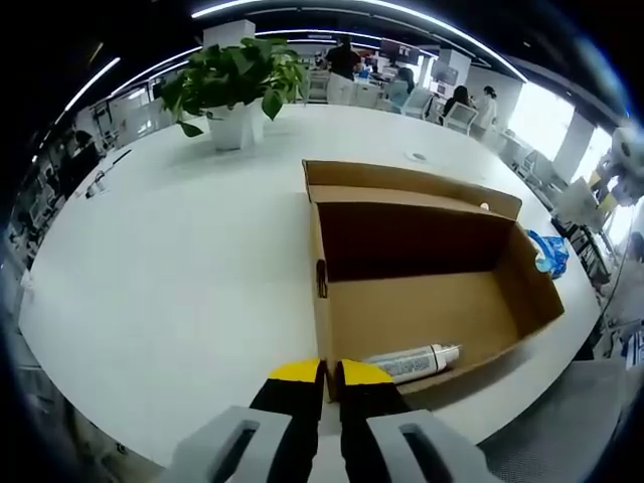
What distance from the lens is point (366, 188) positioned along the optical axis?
11.93 inches

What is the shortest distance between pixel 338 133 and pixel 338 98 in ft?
7.449

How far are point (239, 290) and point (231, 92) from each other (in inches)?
15.22

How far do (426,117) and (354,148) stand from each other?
2.991 meters

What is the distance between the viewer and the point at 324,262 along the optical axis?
14.2 centimetres

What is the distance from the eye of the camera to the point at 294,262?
0.251 metres

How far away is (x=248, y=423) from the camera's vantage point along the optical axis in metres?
0.052

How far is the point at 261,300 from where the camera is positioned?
21.7cm

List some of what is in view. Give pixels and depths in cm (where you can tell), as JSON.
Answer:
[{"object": "brown cardboard shoe box", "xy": [422, 302], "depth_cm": 22.9}, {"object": "white table", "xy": [181, 272], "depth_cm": 22.5}, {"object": "potted plant", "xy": [236, 86]}, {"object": "white-grey tube", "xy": [413, 360], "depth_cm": 16.2}]

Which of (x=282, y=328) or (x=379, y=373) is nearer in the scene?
(x=379, y=373)

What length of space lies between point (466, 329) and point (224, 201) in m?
0.398

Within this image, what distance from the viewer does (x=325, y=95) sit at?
7.224 feet

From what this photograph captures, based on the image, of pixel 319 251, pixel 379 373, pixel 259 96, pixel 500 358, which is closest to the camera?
pixel 379 373

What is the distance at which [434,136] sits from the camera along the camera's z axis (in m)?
0.684

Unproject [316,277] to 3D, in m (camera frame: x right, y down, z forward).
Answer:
(-0.010, 0.010, 0.143)

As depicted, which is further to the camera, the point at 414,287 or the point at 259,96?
the point at 259,96

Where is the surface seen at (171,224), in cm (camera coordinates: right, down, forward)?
(-26.3, -6.1, 27.2)

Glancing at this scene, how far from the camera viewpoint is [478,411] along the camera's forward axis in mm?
151
